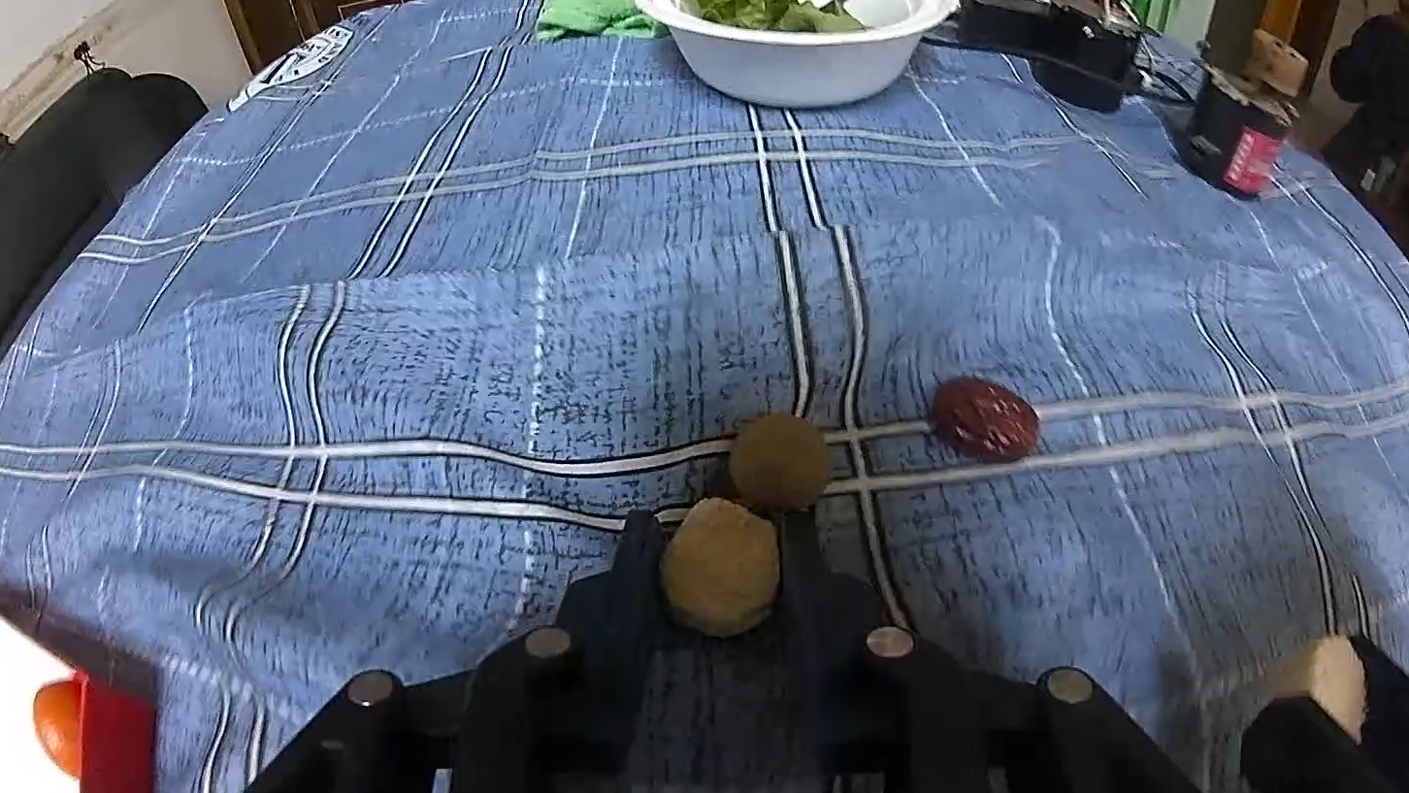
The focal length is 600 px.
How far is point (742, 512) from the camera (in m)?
0.110
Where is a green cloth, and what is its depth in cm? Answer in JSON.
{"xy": [590, 11], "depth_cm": 31.3}
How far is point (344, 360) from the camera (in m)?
0.159
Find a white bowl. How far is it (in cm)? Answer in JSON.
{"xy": [794, 59], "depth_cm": 20.8}
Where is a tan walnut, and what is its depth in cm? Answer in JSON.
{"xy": [721, 574], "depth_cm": 10.0}
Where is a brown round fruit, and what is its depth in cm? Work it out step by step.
Position in the image: (781, 462)
Opposite edges: (728, 462), (832, 462)
Size in pixels = 832 - 728 = 104 px
Actual size ≈ 2.2 cm
Distance = focal length × actual size / size in pixels = 600 × 2.2 / 104 = 12.7 cm
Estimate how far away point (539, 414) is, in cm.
14.5
